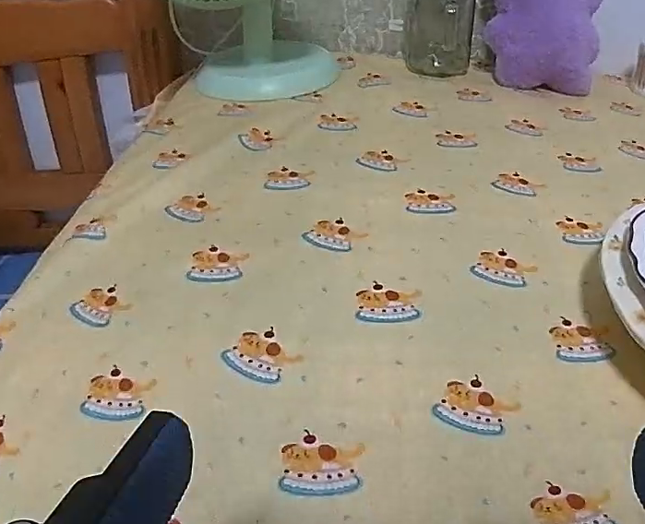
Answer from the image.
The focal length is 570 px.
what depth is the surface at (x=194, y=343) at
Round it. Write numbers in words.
Twelve inches

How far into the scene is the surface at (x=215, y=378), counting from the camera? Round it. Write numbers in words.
Twelve inches

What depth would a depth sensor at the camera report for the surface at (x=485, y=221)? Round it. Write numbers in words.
Sixteen inches

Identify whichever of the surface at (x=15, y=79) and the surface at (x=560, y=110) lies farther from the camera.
The surface at (x=15, y=79)

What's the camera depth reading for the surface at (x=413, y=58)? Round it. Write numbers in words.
Twenty-six inches

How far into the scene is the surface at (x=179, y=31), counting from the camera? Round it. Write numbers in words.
Twenty-nine inches

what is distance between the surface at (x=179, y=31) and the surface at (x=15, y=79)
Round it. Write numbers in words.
Twelve inches

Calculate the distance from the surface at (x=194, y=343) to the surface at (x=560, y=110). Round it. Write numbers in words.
Eighteen inches

